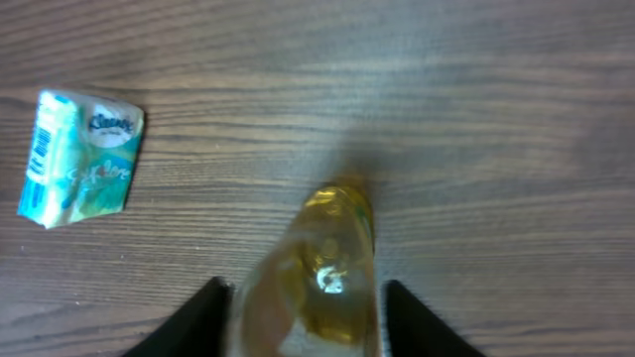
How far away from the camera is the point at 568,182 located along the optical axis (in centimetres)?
18.3

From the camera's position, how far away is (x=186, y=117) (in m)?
0.21

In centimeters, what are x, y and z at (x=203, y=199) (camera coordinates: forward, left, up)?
(21.7, 7.5, -1.6)

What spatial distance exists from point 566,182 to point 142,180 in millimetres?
267

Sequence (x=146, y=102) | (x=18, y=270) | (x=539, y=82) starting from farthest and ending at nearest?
1. (x=18, y=270)
2. (x=146, y=102)
3. (x=539, y=82)

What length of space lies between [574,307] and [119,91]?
1.050 ft

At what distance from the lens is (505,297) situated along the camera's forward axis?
7.74 inches

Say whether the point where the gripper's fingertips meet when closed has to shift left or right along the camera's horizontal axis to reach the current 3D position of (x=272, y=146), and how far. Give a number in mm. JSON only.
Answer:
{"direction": "left", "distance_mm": 27}

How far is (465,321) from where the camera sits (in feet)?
0.66

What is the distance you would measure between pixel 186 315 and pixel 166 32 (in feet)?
0.65

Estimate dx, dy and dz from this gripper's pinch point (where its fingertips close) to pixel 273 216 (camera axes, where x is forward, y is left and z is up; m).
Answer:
(0.117, 0.027, 0.009)

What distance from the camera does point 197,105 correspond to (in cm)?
20.9

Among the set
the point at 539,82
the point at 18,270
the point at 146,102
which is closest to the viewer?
the point at 539,82

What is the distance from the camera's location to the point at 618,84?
0.17m

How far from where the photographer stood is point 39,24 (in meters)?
0.22

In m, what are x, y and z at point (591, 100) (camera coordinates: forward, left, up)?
(0.176, -0.153, 0.042)

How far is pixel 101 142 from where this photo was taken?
0.608 ft

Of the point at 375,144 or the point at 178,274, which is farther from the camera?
the point at 178,274

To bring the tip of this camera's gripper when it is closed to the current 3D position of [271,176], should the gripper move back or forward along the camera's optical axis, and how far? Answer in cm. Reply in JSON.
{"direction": "forward", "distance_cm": 11.3}

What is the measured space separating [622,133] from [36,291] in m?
0.41

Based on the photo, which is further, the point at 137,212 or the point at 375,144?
the point at 137,212

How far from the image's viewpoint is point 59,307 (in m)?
0.25

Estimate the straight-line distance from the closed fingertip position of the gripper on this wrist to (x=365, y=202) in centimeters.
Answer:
11.3

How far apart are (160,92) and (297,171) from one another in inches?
4.14

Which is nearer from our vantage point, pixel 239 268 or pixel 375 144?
pixel 375 144

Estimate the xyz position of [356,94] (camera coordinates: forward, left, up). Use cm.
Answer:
(19.4, -2.5, 5.0)

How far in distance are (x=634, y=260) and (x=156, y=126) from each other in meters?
0.30
